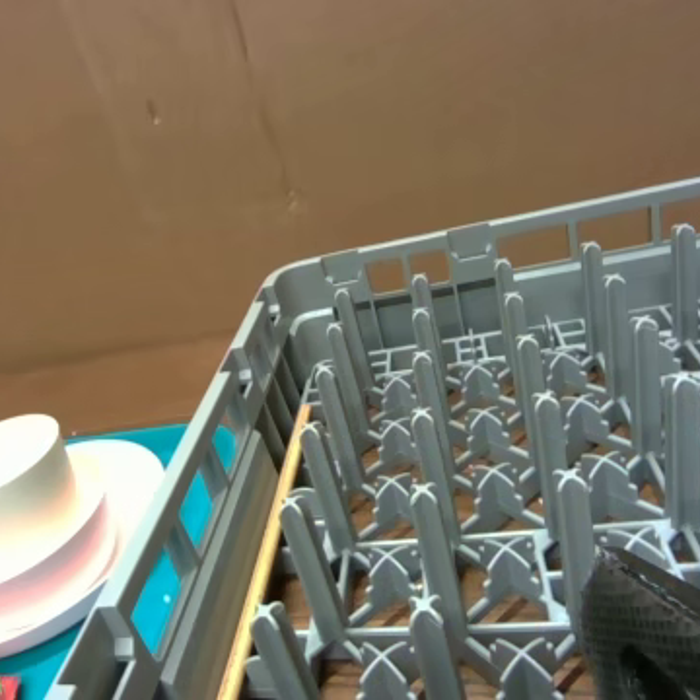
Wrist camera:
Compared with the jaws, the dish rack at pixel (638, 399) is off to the right.
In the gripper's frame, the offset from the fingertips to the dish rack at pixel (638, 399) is 7.2 inches right, 3.4 inches down and 8.3 inches forward.
